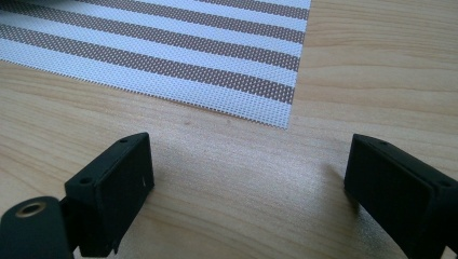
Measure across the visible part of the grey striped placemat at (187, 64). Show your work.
True size ≈ 15.8 cm
Edge pixels: (21, 64), (298, 64)
Apparent size = 298 − 21 = 277 px
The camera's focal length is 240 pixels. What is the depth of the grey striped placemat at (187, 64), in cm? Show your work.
Distance from the camera = focal length × true size / apparent size = 240 × 15.8 / 277 = 13.7 cm
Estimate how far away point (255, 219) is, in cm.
9.3
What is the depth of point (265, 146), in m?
0.109
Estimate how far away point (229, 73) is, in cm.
12.9
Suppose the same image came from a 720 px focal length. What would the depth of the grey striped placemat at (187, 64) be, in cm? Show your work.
Distance from the camera = focal length × true size / apparent size = 720 × 15.8 / 277 = 41.1 cm
